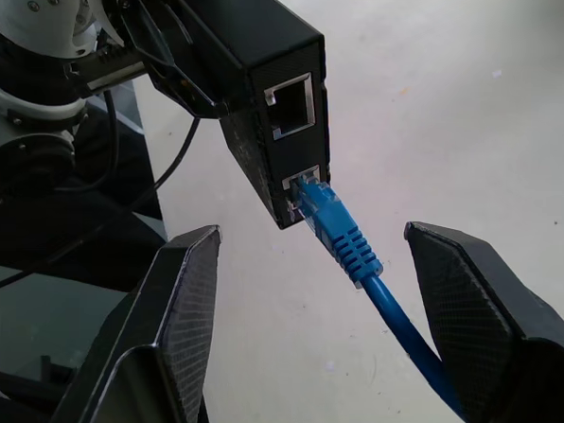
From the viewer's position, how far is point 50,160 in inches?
9.96

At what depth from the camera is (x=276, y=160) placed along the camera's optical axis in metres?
0.106

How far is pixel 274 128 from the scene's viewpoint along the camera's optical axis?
100 millimetres

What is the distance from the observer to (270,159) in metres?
0.105

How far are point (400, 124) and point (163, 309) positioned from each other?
0.810ft

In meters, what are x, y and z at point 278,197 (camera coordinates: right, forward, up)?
(-0.001, 0.117, 0.004)

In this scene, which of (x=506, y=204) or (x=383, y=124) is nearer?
(x=506, y=204)

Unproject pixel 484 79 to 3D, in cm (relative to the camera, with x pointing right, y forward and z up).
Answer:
(13.8, 25.2, 9.0)

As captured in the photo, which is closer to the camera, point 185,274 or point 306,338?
point 185,274

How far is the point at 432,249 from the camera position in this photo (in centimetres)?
8.9

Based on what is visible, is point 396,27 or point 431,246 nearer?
point 431,246

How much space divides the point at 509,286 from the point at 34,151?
0.902ft

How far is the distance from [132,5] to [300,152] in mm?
73

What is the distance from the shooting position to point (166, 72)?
0.356 ft

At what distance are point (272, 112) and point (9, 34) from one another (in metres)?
0.175

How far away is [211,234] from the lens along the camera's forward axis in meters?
0.106

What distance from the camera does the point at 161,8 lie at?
0.353ft

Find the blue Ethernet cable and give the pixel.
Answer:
(364, 269)
